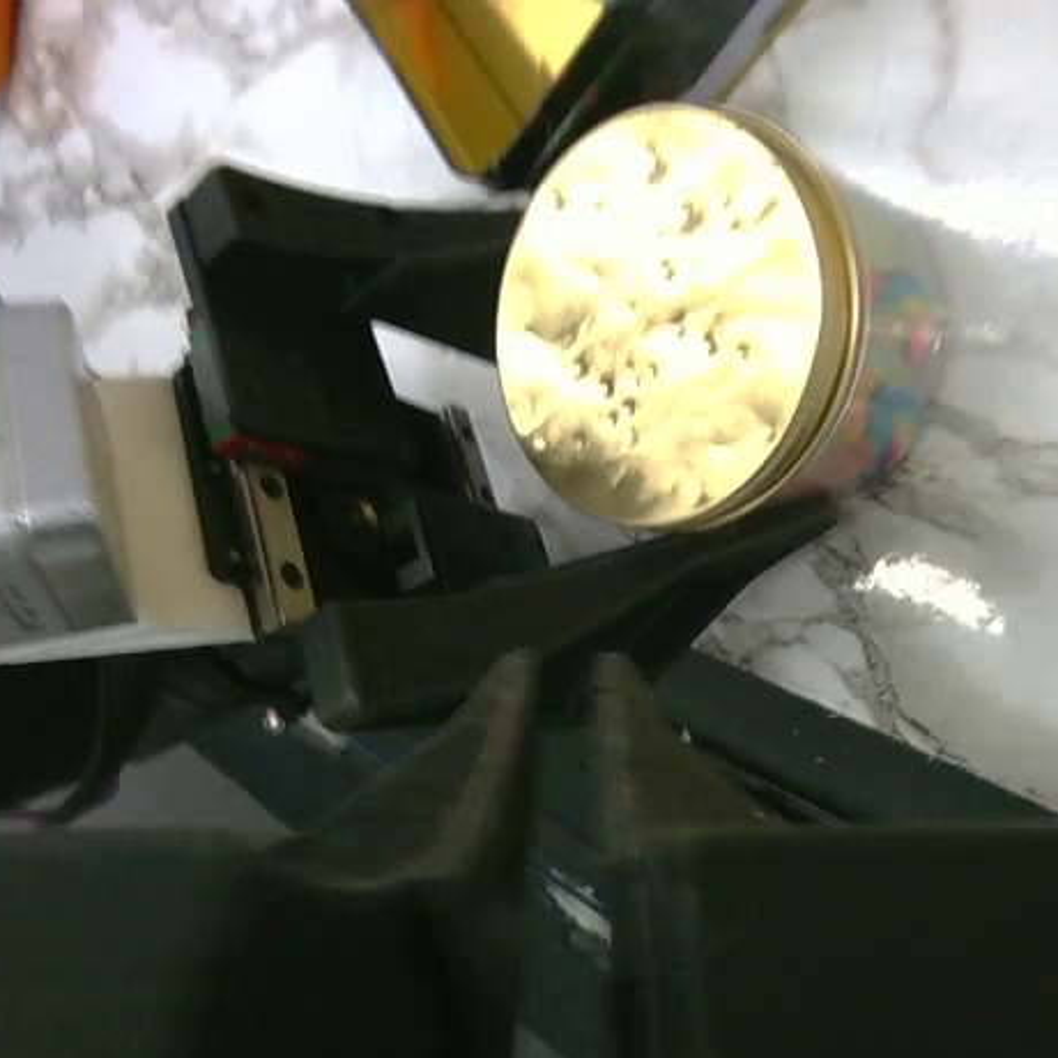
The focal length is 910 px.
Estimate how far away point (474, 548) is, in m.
0.223
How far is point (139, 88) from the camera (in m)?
0.419
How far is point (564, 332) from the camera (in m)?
0.192
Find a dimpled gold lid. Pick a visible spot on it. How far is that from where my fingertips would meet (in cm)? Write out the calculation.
Where the fingertips would meet: pixel (567, 676), depth: about 14.9 cm
Dimpled gold lid: pixel (661, 286), depth: about 17.5 cm
Forward = object depth - fingertip depth = 17.5 - 14.9 = 2.6 cm
Right of the fingertips: about 1.7 cm
Down from the fingertips: about -7.2 cm
Total distance = sqrt(forward^2 + right^2 + down^2) = sqrt(2.6^2 + 1.7^2 + (-7.2)^2) = 7.8 cm
